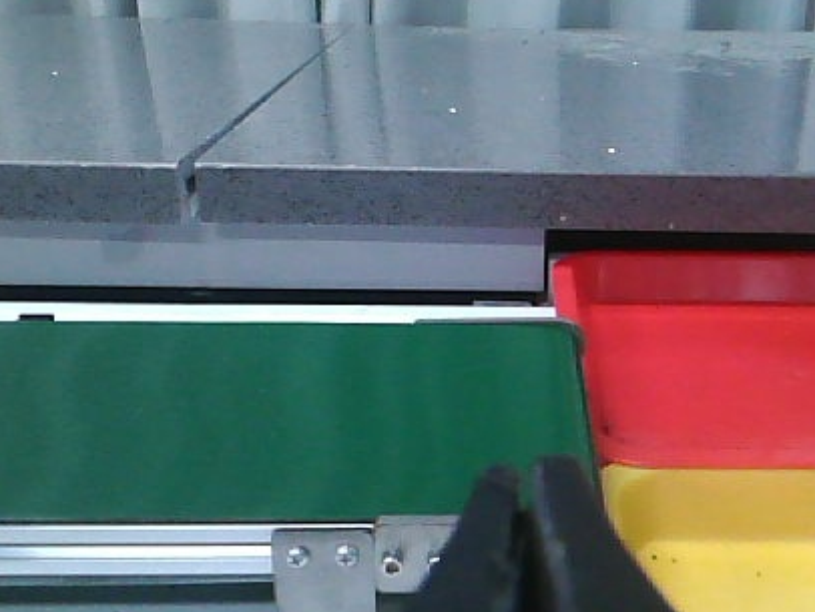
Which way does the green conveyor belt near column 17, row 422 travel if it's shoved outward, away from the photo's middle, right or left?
Left.
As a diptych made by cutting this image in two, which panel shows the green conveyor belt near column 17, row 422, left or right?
Left.
